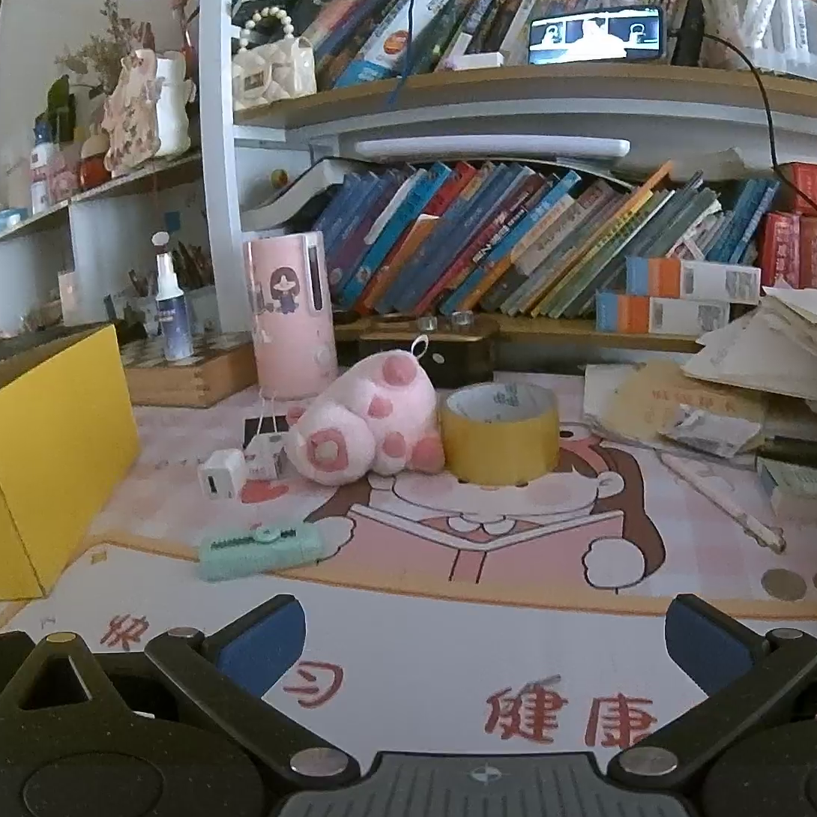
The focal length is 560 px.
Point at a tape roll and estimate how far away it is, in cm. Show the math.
Location: (501, 432)
Endpoints: (442, 434), (558, 434)
Size in pixels = 558 - 442 = 116 px
True size: about 7.6 cm
Distance = focal length * true size / size in pixels = 560 * 7.6 / 116 = 36.7 cm
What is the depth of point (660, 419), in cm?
43.2
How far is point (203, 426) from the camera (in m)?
0.480
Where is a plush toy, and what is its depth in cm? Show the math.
Location: (375, 416)
Endpoints: (292, 427), (436, 409)
Size in pixels = sqrt((436 - 292)^2 + (427 - 409)^2) = 145 px
True size: about 9.5 cm
Distance = focal length * true size / size in pixels = 560 * 9.5 / 145 = 36.7 cm
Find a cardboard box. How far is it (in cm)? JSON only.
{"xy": [17, 450], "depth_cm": 23.5}
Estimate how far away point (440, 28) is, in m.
0.514
